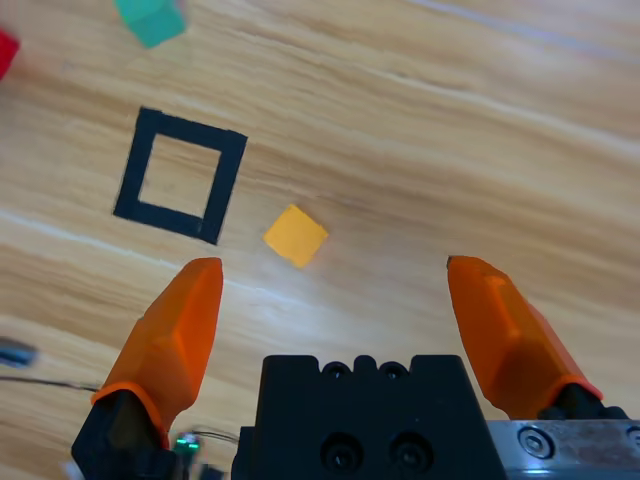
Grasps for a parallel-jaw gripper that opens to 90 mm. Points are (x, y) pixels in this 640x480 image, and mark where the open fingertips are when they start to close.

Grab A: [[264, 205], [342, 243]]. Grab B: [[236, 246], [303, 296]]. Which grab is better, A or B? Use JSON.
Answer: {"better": "A", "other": "misses"}

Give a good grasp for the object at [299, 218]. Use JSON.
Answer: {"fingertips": [[268, 213], [325, 259]]}

